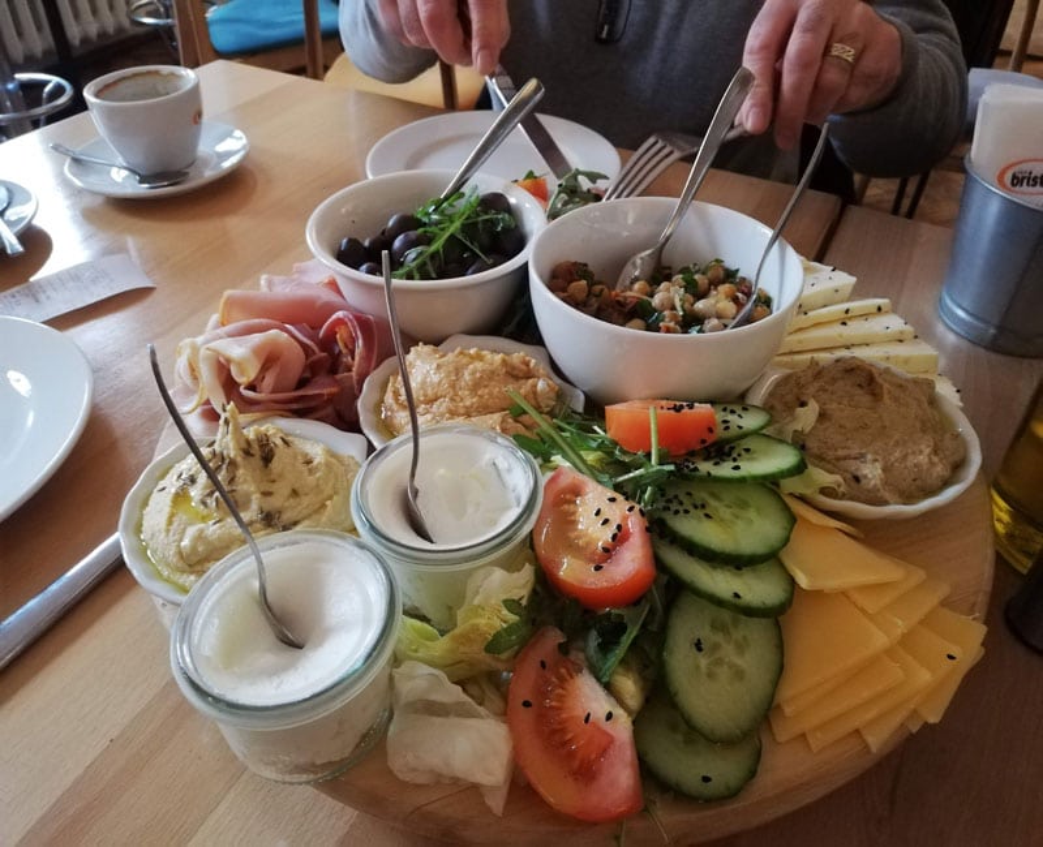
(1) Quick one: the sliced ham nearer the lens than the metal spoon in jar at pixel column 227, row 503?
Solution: No
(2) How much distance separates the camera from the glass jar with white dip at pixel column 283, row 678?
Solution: Roughly 0.399m.
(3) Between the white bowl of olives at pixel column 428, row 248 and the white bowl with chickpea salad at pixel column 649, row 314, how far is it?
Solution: Close to 0.119m.
